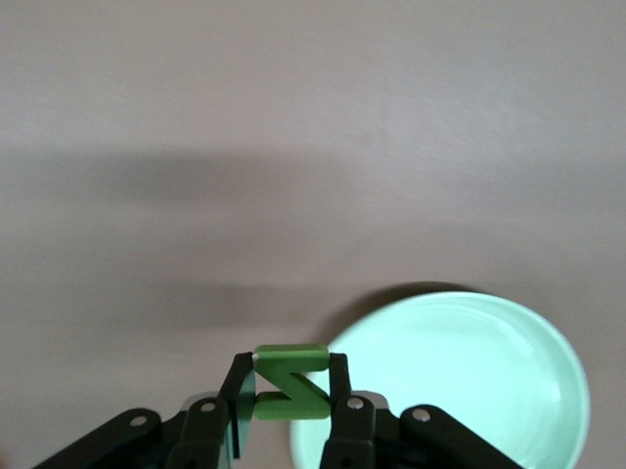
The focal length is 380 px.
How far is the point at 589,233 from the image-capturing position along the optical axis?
25.5 cm

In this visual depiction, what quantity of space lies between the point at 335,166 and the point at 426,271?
94mm

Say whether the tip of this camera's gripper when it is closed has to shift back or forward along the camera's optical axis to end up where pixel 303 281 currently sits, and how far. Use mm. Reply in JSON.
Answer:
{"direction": "forward", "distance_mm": 92}

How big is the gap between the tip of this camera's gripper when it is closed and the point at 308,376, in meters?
0.019

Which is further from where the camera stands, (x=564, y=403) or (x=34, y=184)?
(x=564, y=403)

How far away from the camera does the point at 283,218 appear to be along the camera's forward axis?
0.247 metres

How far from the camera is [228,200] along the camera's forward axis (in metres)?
0.243

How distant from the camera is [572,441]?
0.854ft

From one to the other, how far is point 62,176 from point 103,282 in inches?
2.87

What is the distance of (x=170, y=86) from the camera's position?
229mm

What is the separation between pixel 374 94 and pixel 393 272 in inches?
4.55

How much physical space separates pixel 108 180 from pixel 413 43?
8.17 inches

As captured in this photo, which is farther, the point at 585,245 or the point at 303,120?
the point at 585,245

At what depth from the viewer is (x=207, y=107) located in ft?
0.760

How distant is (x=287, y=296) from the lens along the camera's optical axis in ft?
0.845

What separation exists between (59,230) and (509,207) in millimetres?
295

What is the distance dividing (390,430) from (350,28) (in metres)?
0.214

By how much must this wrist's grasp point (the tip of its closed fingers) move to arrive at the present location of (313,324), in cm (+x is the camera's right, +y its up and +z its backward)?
(1.0, -0.2, -9.8)

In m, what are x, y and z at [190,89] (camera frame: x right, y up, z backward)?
(-0.076, 0.089, -0.229)

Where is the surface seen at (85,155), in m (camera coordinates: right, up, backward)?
(-0.144, 0.050, -0.235)

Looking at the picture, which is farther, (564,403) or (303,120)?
(564,403)

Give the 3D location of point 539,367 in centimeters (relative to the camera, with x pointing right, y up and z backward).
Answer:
(15.9, -9.3, -26.5)

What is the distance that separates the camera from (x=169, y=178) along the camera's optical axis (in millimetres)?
239

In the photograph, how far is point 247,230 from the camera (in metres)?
0.248

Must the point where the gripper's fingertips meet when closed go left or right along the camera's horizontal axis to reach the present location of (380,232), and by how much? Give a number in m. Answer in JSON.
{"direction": "right", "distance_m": 0.054}
